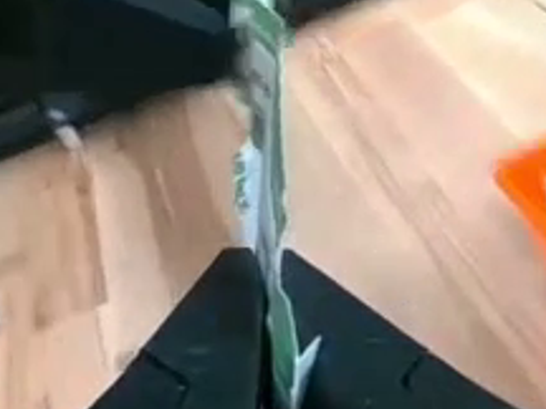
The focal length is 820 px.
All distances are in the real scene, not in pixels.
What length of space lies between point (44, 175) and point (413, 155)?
0.25 m

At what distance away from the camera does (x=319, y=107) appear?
498 mm

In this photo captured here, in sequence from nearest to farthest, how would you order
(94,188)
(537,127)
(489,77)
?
(537,127) → (489,77) → (94,188)

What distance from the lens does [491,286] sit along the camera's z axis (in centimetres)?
36.3

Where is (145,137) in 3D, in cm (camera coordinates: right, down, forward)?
(-8.5, -4.5, 53.6)

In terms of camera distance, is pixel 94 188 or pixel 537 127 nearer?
pixel 537 127

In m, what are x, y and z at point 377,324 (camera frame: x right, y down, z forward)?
(0.010, 0.012, 0.083)

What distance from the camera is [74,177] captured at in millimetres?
527

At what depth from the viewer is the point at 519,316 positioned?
1.142ft

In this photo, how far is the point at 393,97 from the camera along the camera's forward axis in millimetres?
484

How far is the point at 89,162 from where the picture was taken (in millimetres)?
534

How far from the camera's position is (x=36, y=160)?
55.8cm

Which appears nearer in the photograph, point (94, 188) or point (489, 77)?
point (489, 77)

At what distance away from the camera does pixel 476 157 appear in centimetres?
42.5

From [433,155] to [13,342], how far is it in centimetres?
24.1

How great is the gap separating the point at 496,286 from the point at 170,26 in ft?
0.85

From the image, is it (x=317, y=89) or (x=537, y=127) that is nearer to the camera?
(x=537, y=127)

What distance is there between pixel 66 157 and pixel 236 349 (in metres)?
0.49

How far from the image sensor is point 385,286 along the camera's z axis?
1.251ft

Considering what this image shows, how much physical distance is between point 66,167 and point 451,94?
24.9cm

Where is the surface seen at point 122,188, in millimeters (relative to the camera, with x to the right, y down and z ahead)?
(-93, -11, 500)

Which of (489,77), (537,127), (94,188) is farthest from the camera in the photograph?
(94,188)
